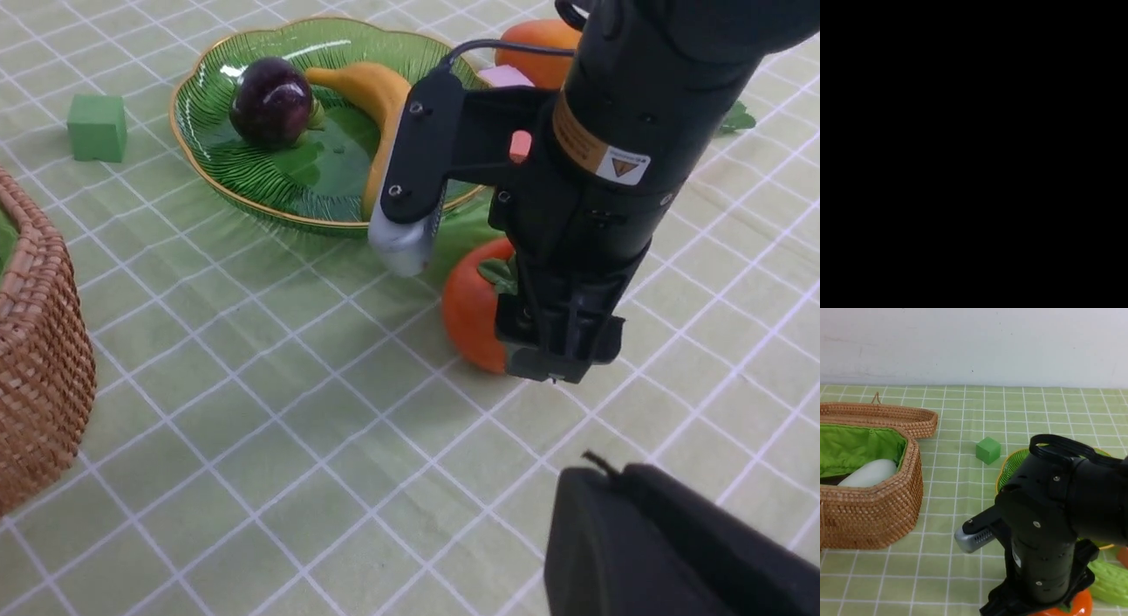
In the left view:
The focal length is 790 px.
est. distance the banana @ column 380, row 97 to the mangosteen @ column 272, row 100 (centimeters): 8.2
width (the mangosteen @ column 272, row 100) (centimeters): 6.6
